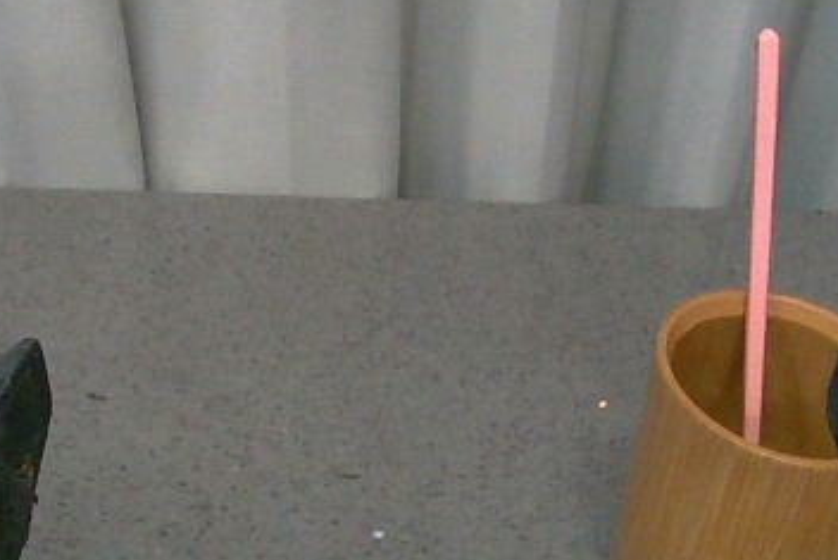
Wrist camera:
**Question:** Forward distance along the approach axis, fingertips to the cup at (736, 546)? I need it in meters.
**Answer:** 0.124 m

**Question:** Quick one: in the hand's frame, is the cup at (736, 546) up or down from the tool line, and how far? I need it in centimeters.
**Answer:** down: 19.3 cm

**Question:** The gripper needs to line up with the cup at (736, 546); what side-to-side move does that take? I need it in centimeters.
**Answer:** right: 11.8 cm

